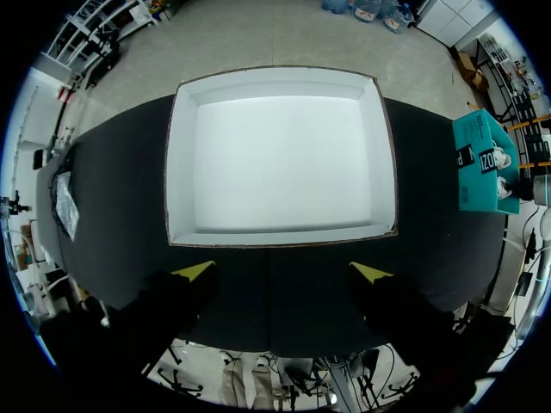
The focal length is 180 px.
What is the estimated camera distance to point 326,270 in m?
0.35

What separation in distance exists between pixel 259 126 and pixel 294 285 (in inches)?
13.25

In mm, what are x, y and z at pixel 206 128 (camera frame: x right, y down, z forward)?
(-158, -160, 346)

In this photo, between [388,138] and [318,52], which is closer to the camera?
[388,138]

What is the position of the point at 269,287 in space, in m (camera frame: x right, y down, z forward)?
(-0.022, 0.181, 0.356)

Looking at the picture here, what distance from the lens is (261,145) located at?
1.136 feet

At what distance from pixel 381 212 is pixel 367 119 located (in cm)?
19.2

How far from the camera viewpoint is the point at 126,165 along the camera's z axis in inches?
14.09

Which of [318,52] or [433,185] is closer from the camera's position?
[433,185]

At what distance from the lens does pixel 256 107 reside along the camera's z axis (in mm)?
343

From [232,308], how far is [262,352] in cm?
16.9

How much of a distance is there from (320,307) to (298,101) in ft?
1.50

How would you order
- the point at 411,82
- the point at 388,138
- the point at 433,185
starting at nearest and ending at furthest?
the point at 388,138 < the point at 433,185 < the point at 411,82

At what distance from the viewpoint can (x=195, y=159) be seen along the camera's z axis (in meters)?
0.35

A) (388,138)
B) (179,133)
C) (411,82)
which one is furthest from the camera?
(411,82)

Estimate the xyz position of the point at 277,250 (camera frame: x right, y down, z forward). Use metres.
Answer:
(-0.003, 0.096, 0.355)

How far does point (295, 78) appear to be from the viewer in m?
0.28

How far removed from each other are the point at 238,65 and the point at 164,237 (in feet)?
1.76

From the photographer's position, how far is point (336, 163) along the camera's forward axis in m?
0.35

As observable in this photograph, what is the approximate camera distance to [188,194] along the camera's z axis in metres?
0.32

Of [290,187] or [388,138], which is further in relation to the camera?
[290,187]

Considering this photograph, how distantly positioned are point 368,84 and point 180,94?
36.2 centimetres

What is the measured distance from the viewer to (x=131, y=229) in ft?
1.18
